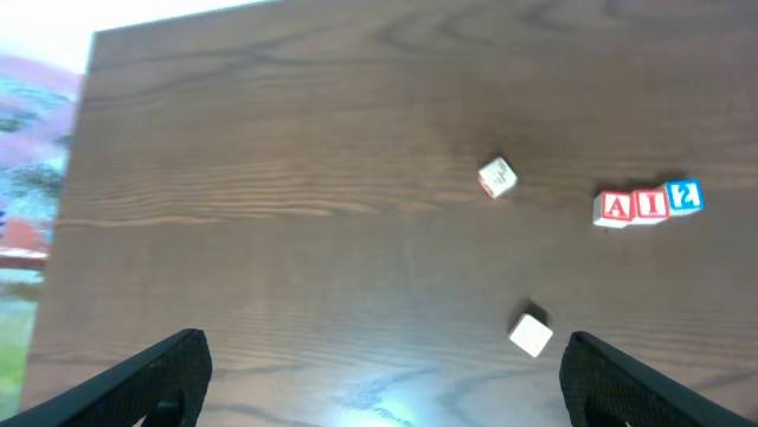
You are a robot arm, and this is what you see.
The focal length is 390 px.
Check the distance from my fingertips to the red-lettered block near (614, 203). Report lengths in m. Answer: 0.39 m
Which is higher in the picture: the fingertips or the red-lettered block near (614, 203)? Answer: the red-lettered block near (614, 203)
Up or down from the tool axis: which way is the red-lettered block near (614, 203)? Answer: down
